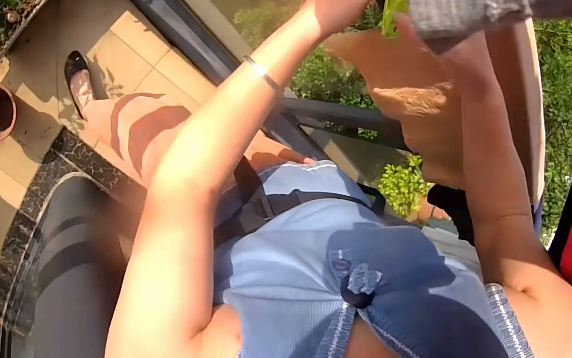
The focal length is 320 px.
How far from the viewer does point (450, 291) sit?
0.204 metres

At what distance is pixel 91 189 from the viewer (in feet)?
2.988

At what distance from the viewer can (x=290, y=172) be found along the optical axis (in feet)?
1.399

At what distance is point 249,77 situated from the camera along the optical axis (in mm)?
283

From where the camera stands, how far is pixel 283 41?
277 millimetres

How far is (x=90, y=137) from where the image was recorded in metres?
0.905

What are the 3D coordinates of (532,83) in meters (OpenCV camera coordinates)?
(0.326, -0.119, 0.319)

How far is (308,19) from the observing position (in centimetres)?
27.0

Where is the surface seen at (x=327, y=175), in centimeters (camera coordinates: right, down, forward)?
(5.8, -0.5, 44.5)

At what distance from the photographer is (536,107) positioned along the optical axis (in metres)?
0.349

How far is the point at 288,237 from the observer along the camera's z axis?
0.945 ft

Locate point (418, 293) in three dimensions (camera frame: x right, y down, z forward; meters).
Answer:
(0.093, 0.086, 0.209)
